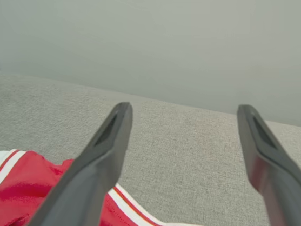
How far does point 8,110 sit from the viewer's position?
397mm

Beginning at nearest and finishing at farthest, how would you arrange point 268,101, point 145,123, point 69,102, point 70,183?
1. point 70,183
2. point 145,123
3. point 69,102
4. point 268,101

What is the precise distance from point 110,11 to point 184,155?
0.443 metres

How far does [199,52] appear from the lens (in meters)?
0.614

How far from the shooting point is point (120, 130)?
0.319ft

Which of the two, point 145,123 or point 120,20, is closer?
point 145,123

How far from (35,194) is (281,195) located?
24.3 cm

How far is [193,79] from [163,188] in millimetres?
413

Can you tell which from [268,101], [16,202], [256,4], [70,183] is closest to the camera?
[70,183]

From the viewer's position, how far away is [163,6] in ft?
1.912

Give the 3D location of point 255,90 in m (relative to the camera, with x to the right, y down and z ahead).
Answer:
(0.253, -0.053, 0.619)

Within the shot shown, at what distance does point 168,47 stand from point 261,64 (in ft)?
0.725

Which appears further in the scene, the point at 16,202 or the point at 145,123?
the point at 145,123

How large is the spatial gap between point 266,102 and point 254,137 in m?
0.595

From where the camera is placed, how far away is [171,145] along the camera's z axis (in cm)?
35.1

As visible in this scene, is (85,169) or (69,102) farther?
(69,102)

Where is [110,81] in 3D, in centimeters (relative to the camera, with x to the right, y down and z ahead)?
(-11.1, -8.8, 74.4)

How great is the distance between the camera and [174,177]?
30.2 centimetres

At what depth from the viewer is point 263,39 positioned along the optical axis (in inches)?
21.63

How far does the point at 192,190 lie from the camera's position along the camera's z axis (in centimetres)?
28.9

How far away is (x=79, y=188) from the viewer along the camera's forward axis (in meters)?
0.076

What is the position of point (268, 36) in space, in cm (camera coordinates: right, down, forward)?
(25.5, -16.5, 54.2)

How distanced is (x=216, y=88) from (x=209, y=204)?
418 millimetres
